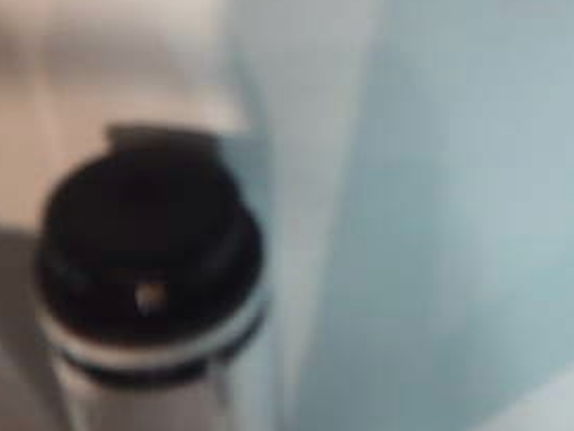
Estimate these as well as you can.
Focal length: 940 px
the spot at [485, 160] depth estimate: 7 cm
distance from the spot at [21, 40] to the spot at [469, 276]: 4 cm
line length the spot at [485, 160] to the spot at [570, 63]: 1 cm
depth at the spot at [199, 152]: 7 cm
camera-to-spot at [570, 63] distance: 6 cm
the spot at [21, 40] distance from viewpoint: 7 cm
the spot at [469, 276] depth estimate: 7 cm
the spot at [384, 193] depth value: 7 cm
